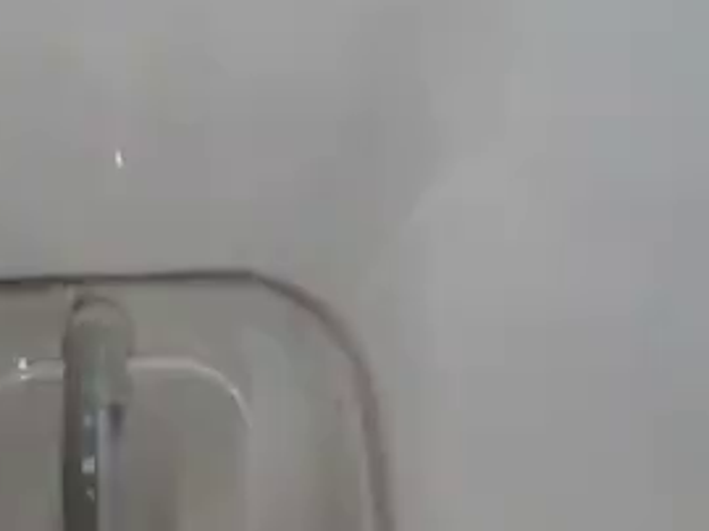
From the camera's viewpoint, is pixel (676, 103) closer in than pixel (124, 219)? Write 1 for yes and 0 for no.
0

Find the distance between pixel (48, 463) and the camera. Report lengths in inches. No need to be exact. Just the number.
6

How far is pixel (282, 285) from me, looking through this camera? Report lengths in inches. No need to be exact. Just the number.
6

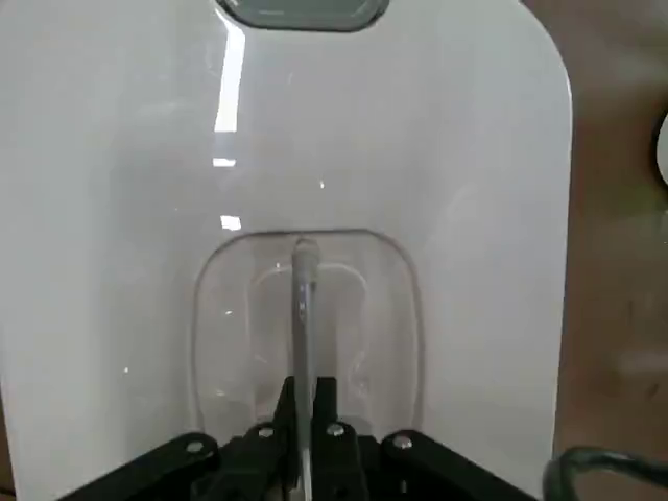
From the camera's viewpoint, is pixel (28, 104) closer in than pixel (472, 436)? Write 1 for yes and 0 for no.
1

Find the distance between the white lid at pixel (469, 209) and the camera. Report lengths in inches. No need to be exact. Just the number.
7

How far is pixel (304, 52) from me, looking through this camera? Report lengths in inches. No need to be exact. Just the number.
6

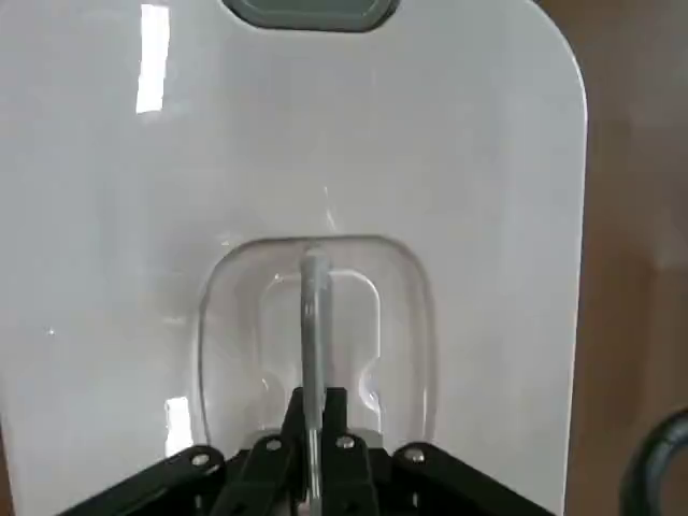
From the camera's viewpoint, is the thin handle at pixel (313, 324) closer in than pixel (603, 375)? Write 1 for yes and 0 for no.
1

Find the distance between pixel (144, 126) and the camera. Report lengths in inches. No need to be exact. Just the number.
6

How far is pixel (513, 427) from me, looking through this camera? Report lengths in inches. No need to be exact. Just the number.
7

